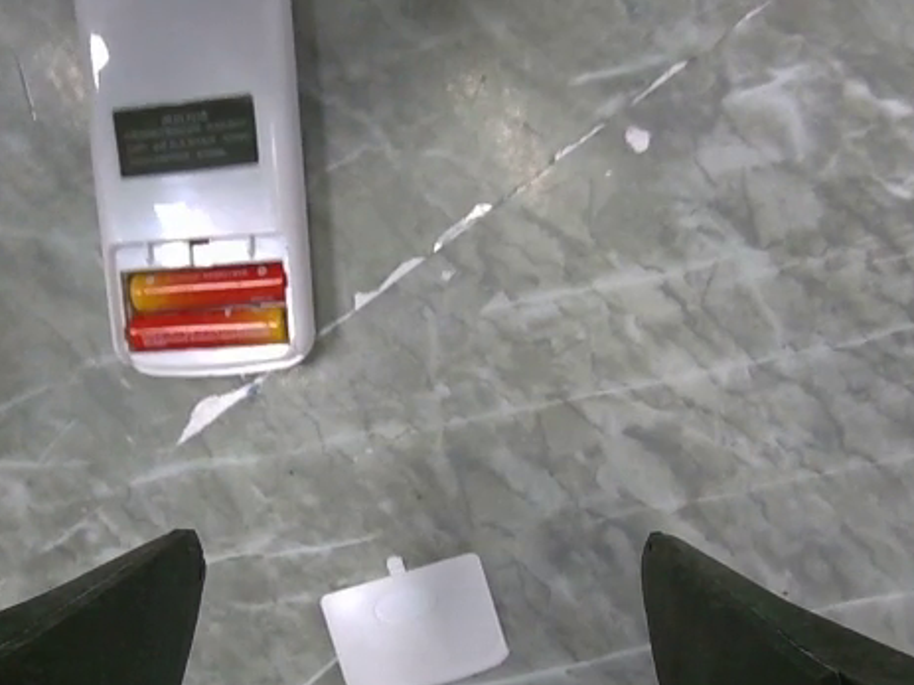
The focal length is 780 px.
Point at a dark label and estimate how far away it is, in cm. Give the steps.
Position in the image: (208, 135)
Edge pixels: (116, 145), (256, 129)
Span in the image = √((256 - 116)² + (145 - 129)²) = 141 px
True span ≈ 3.7 cm
Distance = focal length · true span / span in the image = 780 · 3.7 / 141 = 20.5 cm
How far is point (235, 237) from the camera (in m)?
0.20
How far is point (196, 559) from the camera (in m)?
0.15
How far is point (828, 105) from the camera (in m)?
0.20
